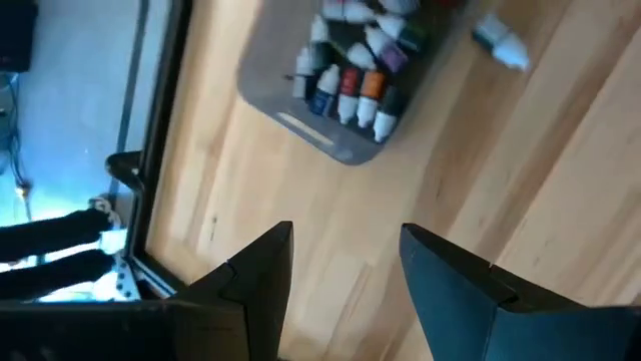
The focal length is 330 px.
Input: Is the surface at (126, 157) less than 60 centimetres out from the lens? Answer yes or no.
Output: Yes
Input: Tell me the distance from the viewpoint to the surface at (156, 272). (in cm) Answer in a sentence.
Output: The distance between the lens and the surface at (156, 272) is 45.8 centimetres.
Input: how far away is the surface at (364, 35) from the camera in this shot
(in cm) Answer in a sentence.
Output: The camera sees the surface at (364, 35) at a depth of 28.5 centimetres.
Input: Tell me: the surface at (395, 270) or the surface at (214, 130), which is nearer the camera? Answer in a sentence.
Output: Of the surface at (395, 270) and the surface at (214, 130), the camera is closer to the surface at (395, 270).
Input: Of the surface at (522, 60) and the surface at (36, 157), which has the smaller depth? Answer in a sentence.
Output: In the comparison between the surface at (522, 60) and the surface at (36, 157), the closer to the camera is the surface at (522, 60).
Input: How much is the distance from the surface at (364, 35) to the surface at (522, 60)? (in cm) Answer in a sentence.
Output: The distance from the surface at (364, 35) to the surface at (522, 60) is 12.7 centimetres.
